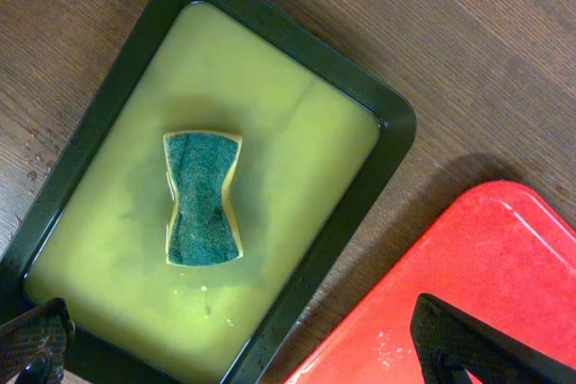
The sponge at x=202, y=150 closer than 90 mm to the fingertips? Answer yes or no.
no
